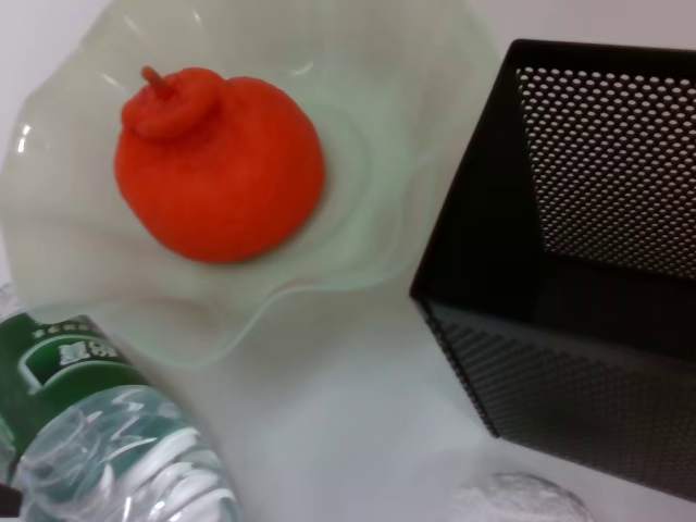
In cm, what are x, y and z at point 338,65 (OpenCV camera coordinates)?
(-0.8, -9.8, 33.0)

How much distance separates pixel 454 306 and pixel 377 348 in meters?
0.13

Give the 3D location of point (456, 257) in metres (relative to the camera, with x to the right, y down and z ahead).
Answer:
(0.024, -0.001, 0.155)

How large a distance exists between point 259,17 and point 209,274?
0.14 m

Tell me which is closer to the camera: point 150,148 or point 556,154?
point 556,154

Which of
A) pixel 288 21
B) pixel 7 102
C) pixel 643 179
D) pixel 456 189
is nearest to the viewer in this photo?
pixel 456 189

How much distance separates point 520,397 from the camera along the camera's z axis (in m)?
0.17

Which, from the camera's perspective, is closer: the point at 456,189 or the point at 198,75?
the point at 456,189

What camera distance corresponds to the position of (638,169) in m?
0.18

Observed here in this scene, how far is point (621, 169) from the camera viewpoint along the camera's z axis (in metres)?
0.18

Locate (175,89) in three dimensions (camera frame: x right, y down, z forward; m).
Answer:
(-0.071, -0.069, 0.263)

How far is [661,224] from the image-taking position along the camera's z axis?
201mm

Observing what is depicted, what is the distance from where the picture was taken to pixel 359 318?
0.27 m

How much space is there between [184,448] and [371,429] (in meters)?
0.07

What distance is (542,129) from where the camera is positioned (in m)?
0.18

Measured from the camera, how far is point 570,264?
0.799 feet

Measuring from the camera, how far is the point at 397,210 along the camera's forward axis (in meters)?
0.27

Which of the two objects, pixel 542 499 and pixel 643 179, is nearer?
pixel 643 179

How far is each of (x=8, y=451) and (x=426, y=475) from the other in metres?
0.14

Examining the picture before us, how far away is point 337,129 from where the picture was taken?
1.036 feet

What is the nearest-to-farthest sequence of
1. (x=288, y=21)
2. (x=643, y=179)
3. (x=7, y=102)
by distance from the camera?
1. (x=643, y=179)
2. (x=288, y=21)
3. (x=7, y=102)

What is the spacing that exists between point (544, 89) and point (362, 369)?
13.1 centimetres

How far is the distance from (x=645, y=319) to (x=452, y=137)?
0.09 metres
